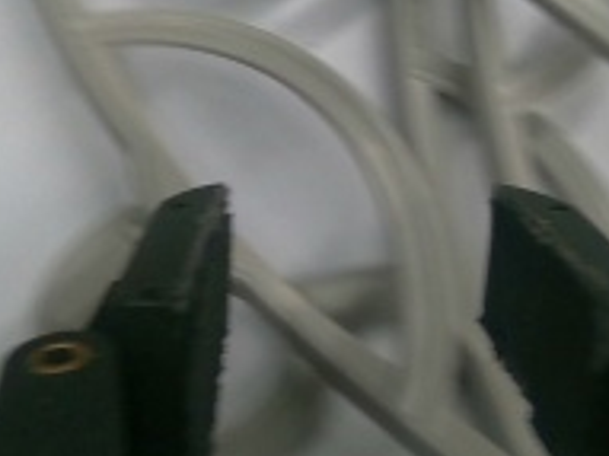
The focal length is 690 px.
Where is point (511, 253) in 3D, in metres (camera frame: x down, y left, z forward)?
(0.003, -0.028, 0.095)

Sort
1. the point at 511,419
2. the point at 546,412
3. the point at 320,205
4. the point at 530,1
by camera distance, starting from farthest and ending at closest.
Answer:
the point at 530,1
the point at 320,205
the point at 511,419
the point at 546,412

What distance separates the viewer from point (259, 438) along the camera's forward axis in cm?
14.5

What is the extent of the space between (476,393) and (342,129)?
0.07 metres

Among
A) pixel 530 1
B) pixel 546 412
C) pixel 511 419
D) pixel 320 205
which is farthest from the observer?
pixel 530 1

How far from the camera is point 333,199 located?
0.565ft

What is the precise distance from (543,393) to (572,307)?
0.01 meters

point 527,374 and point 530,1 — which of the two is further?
point 530,1

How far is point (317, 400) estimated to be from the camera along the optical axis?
15.1 cm

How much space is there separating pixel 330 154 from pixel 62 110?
0.07 m

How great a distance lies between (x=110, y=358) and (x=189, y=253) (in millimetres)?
19

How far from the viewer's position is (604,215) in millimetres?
171

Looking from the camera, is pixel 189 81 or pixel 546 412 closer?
pixel 546 412

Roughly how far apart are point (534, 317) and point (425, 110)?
0.10 m

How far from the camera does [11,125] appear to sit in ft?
0.58

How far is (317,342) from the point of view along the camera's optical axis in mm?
153

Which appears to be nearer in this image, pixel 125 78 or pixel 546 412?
pixel 546 412

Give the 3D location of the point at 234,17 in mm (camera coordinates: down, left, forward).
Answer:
(-60, 20, 194)

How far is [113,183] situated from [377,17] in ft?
0.29

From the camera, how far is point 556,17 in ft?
0.64

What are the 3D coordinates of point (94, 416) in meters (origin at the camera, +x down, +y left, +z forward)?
(0.017, 0.019, 0.062)

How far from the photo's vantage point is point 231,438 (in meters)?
0.14

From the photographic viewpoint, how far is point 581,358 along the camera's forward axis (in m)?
0.08
